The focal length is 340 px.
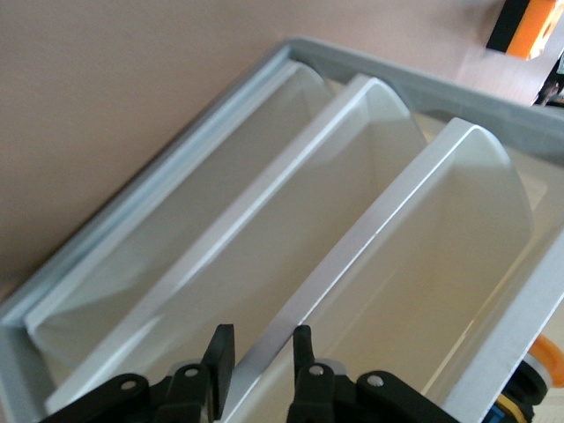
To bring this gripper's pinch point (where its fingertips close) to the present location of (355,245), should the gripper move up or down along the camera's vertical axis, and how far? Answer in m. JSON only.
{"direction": "up", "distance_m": 0.048}

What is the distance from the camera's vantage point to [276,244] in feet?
0.740

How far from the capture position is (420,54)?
43.9cm

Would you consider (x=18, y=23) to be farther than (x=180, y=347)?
No

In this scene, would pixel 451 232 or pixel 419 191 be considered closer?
pixel 419 191

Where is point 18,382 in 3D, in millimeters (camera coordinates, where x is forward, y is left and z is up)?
(185, 145, -91)

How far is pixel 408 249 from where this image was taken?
9.45 inches

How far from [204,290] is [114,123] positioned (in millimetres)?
117

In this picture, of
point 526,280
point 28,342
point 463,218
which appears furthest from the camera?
point 463,218

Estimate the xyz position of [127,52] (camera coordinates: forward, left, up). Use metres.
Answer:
(0.193, 0.090, 0.093)

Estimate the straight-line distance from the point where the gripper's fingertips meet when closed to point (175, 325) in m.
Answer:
0.060

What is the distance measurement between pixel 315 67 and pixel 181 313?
19.6cm

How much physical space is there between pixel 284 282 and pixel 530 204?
0.165 metres

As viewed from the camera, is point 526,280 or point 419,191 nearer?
point 526,280

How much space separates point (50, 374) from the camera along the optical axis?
0.196 metres

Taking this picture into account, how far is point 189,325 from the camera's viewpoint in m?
0.204

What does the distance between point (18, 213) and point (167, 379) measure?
149mm

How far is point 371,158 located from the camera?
10.07 inches

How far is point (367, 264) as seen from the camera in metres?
0.203

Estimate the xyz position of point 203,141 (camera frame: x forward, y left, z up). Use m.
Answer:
(0.239, 0.057, 0.052)

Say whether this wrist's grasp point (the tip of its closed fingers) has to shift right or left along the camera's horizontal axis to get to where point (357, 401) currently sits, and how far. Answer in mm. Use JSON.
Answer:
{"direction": "right", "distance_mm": 33}

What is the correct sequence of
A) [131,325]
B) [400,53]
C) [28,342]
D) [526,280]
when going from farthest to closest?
1. [400,53]
2. [28,342]
3. [131,325]
4. [526,280]

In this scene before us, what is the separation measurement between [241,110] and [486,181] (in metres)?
0.172

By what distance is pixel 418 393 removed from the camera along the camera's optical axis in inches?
4.02

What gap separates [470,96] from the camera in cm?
19.9

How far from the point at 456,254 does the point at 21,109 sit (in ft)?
0.988

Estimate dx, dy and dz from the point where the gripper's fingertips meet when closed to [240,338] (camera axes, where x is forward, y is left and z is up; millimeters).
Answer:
(56, 19, -18)
